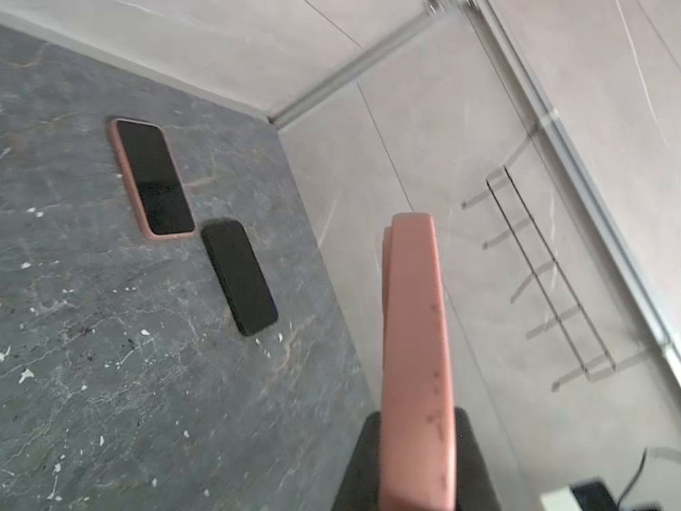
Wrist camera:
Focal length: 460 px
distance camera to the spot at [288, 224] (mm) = 836
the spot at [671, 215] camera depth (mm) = 640
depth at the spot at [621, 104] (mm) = 666
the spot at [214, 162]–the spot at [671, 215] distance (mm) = 718
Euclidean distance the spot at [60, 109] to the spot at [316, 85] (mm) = 491
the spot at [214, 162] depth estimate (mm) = 733
